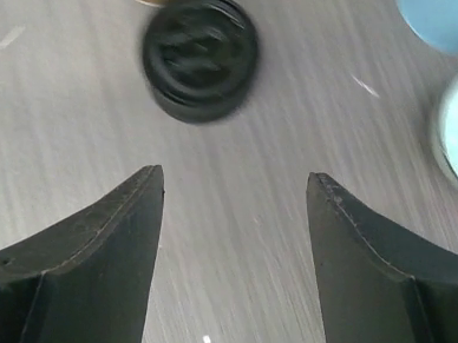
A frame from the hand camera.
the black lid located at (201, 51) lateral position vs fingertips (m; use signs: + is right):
-0.026
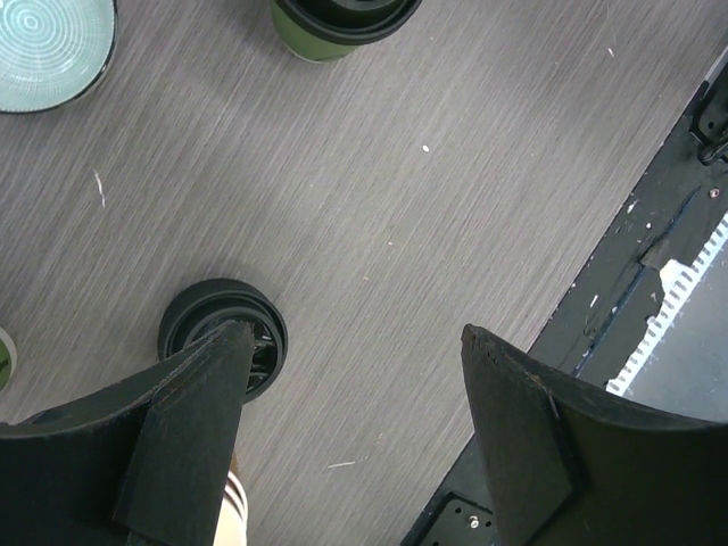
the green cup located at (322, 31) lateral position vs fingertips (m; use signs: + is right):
-0.016
